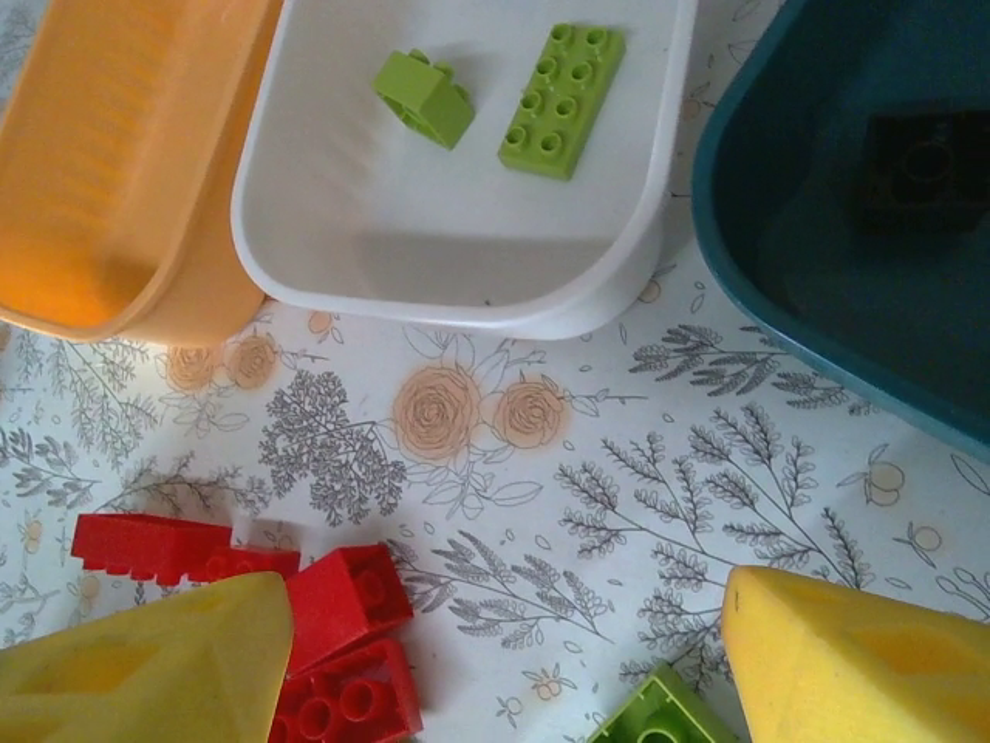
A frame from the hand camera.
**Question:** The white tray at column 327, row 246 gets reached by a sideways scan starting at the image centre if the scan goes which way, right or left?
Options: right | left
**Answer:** left

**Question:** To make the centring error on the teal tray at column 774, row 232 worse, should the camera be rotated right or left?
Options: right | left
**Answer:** left

